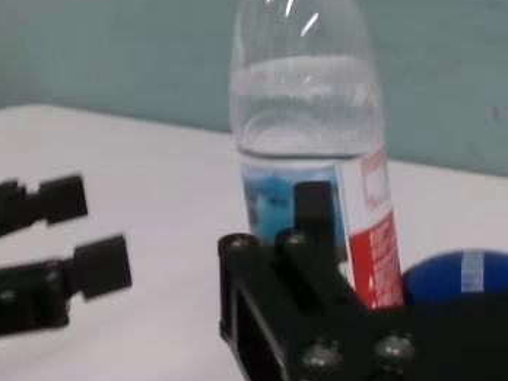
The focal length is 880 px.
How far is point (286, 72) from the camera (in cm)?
34.3
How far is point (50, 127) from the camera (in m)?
0.935
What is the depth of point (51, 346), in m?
0.480
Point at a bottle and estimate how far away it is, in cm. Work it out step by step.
Position in the image: (305, 92)
Endpoints: (231, 110), (380, 93)
Size in the image = sqrt((380 - 231)^2 + (110 - 93)^2) = 150 px
Physical size ≈ 6.2 cm
Distance from the camera = focal length * physical size / size in the image = 880 * 6.2 / 150 = 36.4 cm
